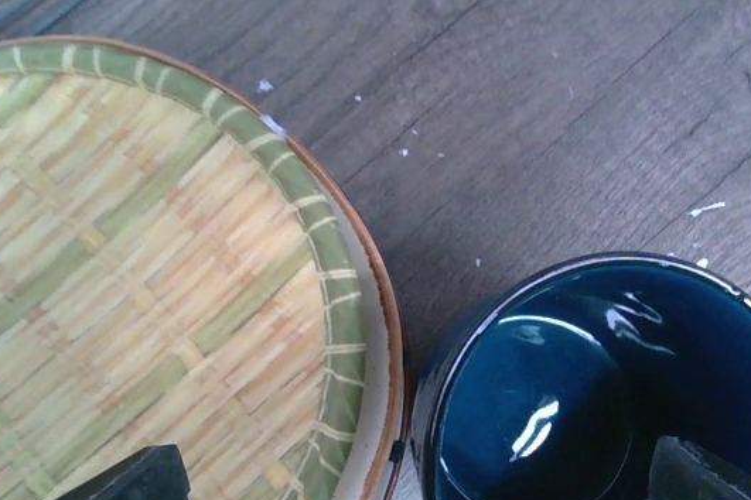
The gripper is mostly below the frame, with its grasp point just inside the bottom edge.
Query: In this wrist-cam shot, is the woven plate near 161,290 on the left or the right side of the fingers?
1. left 2. right
Result: 1.
Query: If we only count the gripper's forward direction, how far is the woven plate near 161,290 from the fingertips?
1. 12.1cm 2. 7.6cm
Result: 2.
